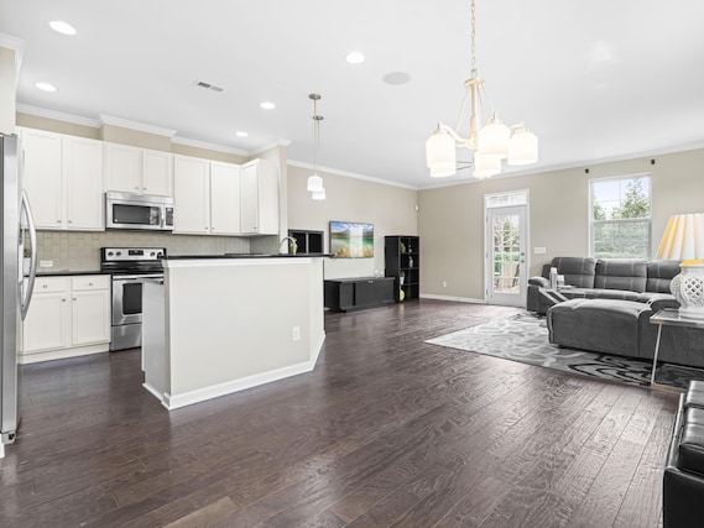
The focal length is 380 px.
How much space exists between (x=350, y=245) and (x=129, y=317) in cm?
451

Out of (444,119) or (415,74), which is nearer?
(415,74)

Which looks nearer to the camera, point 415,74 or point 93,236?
point 415,74

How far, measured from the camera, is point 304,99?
4.23m

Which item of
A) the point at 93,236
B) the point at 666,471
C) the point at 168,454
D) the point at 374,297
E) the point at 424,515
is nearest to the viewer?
the point at 666,471

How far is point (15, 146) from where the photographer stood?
2.20m

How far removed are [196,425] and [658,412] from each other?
3.13 m

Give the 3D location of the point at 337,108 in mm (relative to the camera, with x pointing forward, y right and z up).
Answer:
(4498, -179, 1865)

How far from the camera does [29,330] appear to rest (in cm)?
379

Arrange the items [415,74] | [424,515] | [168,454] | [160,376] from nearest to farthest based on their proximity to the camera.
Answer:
[424,515]
[168,454]
[160,376]
[415,74]

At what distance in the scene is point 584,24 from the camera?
2.87m

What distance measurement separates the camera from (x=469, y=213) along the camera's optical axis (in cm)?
867

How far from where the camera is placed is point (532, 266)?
25.6 feet

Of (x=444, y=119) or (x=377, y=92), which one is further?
(x=444, y=119)

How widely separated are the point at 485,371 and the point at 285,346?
1882 mm

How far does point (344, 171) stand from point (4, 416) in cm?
665

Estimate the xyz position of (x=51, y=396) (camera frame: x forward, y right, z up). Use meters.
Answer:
(2.95, -2.39, -1.05)

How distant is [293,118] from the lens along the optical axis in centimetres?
481

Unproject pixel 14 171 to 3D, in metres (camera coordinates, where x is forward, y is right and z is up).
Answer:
(2.20, -2.00, 0.55)

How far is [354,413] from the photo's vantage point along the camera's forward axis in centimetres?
261

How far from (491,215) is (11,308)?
8.15 m

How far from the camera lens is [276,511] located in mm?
1612

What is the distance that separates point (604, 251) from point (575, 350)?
12.2 ft
